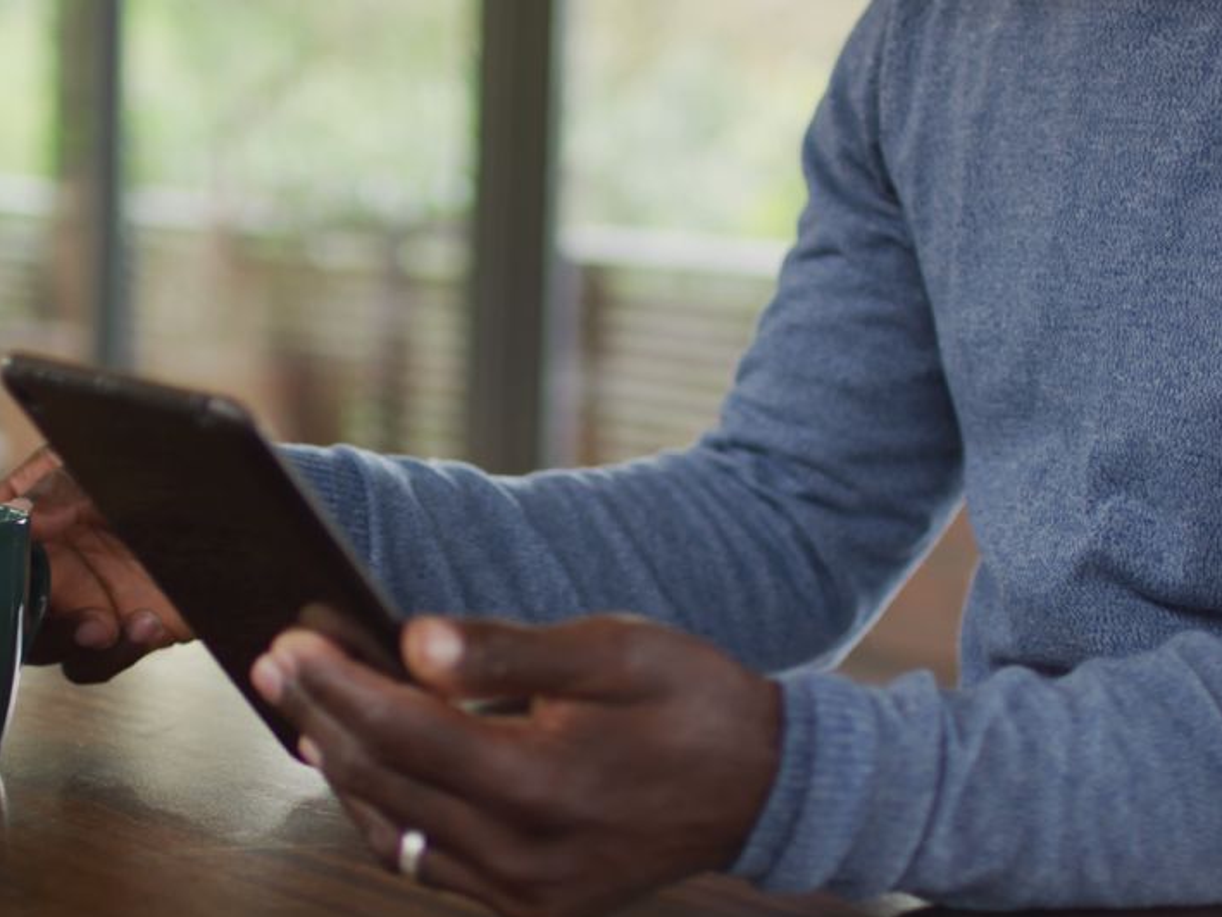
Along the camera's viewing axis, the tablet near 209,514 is 1.133 m out.
